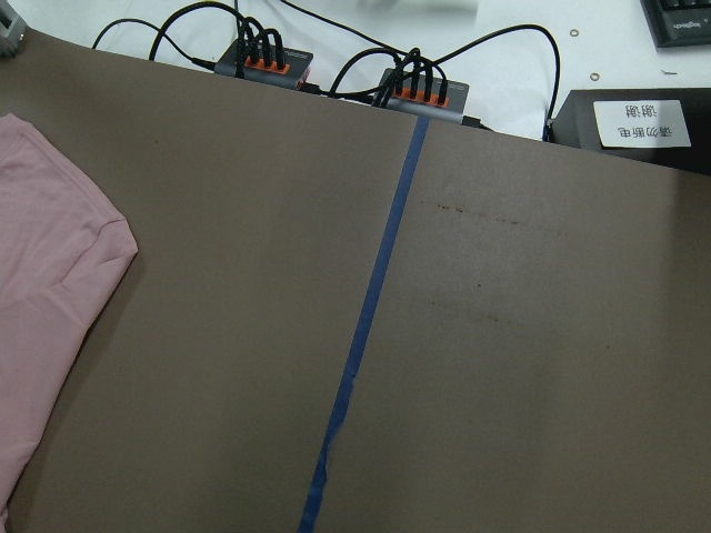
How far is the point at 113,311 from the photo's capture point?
394 millimetres

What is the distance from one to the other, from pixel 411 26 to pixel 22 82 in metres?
0.41

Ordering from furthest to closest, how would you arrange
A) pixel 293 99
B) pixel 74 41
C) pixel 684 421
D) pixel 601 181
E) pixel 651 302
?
pixel 74 41 > pixel 293 99 > pixel 601 181 > pixel 651 302 > pixel 684 421

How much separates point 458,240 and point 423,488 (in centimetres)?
18.2

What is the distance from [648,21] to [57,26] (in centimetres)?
69.9

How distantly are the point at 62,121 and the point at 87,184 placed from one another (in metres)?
0.07

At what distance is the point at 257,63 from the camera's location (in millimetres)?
549

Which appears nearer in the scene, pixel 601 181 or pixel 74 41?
pixel 601 181

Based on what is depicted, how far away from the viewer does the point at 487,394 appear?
36.3 centimetres

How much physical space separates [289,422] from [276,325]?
7.0 cm

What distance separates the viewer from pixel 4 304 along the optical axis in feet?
1.30

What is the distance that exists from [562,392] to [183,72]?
0.41 metres

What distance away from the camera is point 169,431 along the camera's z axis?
1.188 ft

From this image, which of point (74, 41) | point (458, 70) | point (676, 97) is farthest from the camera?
point (74, 41)

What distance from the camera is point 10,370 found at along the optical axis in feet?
1.24

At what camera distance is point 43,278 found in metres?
0.40

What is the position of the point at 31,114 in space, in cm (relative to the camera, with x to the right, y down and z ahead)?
(-28.7, -13.3, 45.3)

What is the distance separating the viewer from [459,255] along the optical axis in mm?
397

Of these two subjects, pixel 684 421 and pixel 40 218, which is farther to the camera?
pixel 40 218

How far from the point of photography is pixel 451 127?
0.43 m

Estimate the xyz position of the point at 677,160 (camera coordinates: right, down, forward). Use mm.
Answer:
(287, -94, 459)

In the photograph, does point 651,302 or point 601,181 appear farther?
point 601,181

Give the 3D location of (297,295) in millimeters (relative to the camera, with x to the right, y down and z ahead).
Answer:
(-46, 24, 391)
